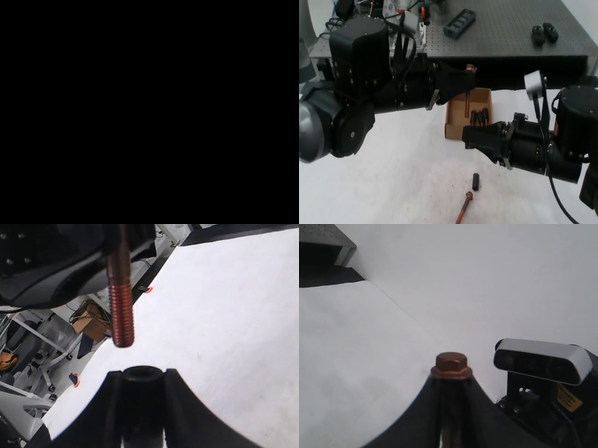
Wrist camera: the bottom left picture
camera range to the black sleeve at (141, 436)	0.110 m
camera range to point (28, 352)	2.254 m
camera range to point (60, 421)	0.596 m
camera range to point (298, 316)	0.346 m
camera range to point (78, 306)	2.298 m
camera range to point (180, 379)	0.114 m
